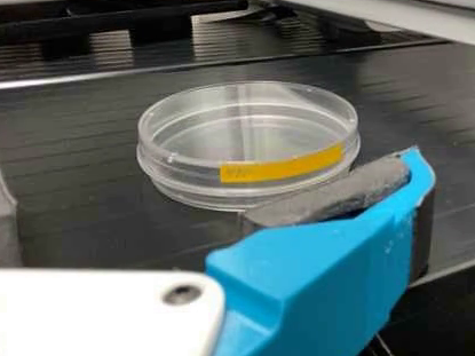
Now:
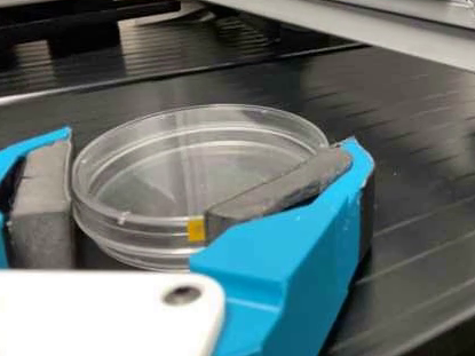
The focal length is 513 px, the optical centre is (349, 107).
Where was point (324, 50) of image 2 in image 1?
[379, 47]
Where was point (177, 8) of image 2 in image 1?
[245, 7]
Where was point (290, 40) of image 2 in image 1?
[346, 38]
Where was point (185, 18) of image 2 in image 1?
[250, 17]
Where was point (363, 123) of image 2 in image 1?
[422, 105]
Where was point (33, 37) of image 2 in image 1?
[123, 25]
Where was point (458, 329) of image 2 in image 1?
out of view
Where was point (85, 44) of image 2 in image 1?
[164, 34]
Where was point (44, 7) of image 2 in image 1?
out of view
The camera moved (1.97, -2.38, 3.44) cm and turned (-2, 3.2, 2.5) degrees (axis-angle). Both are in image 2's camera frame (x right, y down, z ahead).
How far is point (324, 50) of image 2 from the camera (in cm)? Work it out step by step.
Same point in image 1: (379, 47)
Lens distortion: small
Without the rotation = (379, 47) rotated by (2, -3.2, -2.5) degrees = (347, 28)
Disparity in x = 347 - 324 = 23 px
Pixels from centre = 347 - 349 = -2 px
Depth = (focal length × move right - pixels from centre × move ahead) / disparity = (513 × 1.97 - (-2) × 3.44) / 23 = (1010.61 - (-6.88)) / 23 = 1017.49 / 23 = 44.2 cm
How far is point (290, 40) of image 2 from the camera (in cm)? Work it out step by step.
Same point in image 1: (346, 38)
Lens distortion: small
Without the rotation = (346, 38) rotated by (2, -3.2, -2.5) degrees = (314, 20)
Disparity in x = 314 - 290 = 24 px
Pixels from centre = 314 - 349 = -35 px
Depth = (focal length × move right - pixels from centre × move ahead) / disparity = (513 × 1.97 - (-35) × 3.44) / 24 = (1010.61 - (-120.4)) / 24 = 1131.01 / 24 = 47.1 cm
